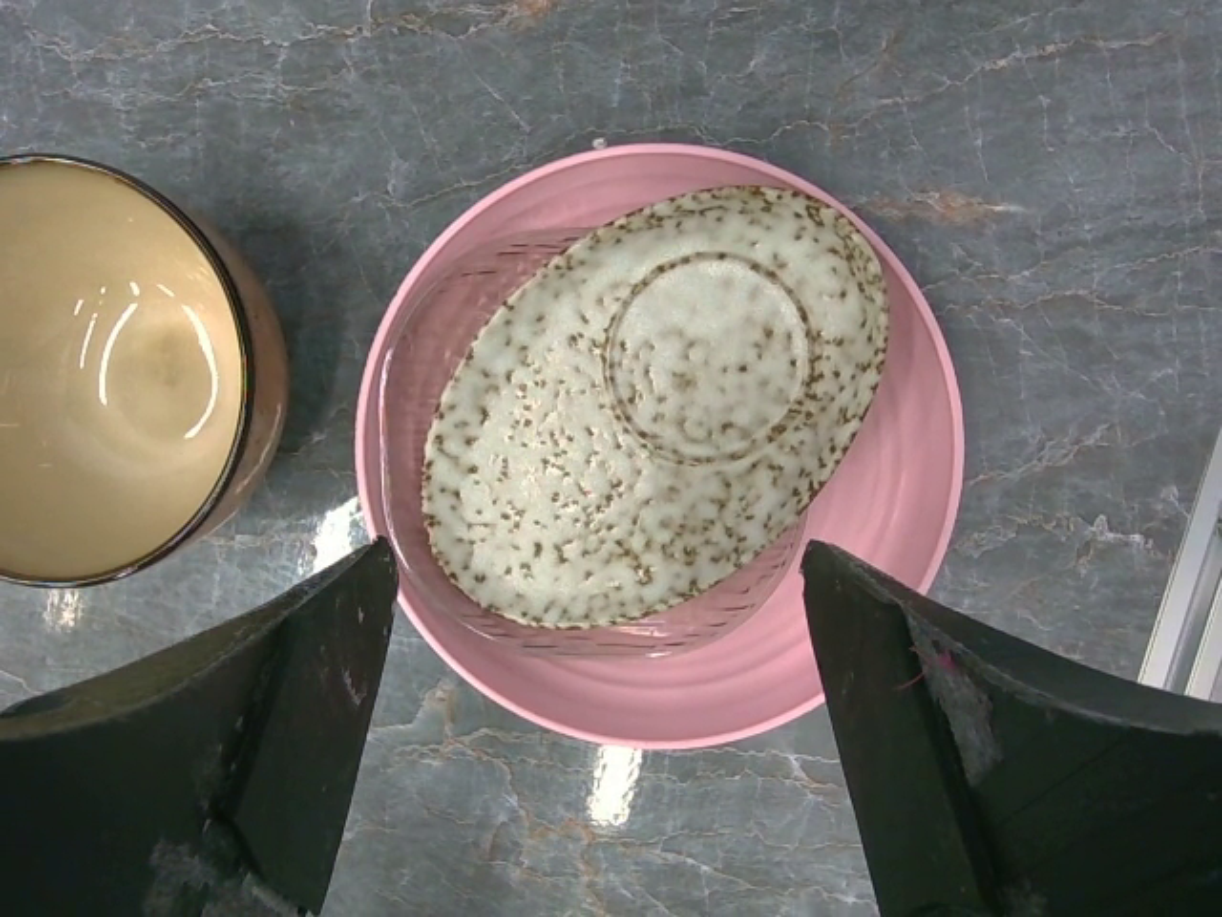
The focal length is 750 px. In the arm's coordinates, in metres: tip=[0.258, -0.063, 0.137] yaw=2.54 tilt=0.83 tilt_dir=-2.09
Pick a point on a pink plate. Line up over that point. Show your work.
Pink plate: at (888, 505)
Spot straight below the gripper: (625, 511)
Error right in the image ≈ 0.090 m
Error up in the image ≈ 0.001 m
Image right, in the arm's axes = (cos(yaw), sin(yaw)) = (cos(2.54), sin(2.54)) = (-0.824, 0.566)
Image up, in the arm's axes = (-sin(yaw), cos(yaw)) = (-0.566, -0.824)
Move = error right × image right + error up × image up = 0.090 × (-0.824, 0.566) + 0.001 × (-0.566, -0.824) = (-0.075, 0.050) m
New position = tip + move = (0.258, -0.063) + (-0.075, 0.050) = (0.183, -0.013) m
Length of the move = √((-0.075)² + 0.050²) = 0.090 m
Lined up before the move (within 0.02 m)? 0.090 ≥ 0.02, so no
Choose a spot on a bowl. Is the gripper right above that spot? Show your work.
Bowl: at (142, 344)
Spot straight below the gripper: (625, 511)
Error right in the image ≈ -0.181 m
Error up in the image ≈ 0.060 m
Image right, in the arm's axes = (cos(yaw), sin(yaw)) = (cos(2.54), sin(2.54)) = (-0.824, 0.566)
Image up, in the arm's axes = (-sin(yaw), cos(yaw)) = (-0.566, -0.824)
Move = error right × image right + error up × image up = -0.181 × (-0.824, 0.566) + 0.060 × (-0.566, -0.824) = (0.115, -0.152) m
New position = tip + move = (0.258, -0.063) + (0.115, -0.152) = (0.373, -0.215) m
Length of the move = √(0.115² + (-0.152)²) = 0.191 m
Lined up (within 0.02 m)? 0.191 ≥ 0.02, so no
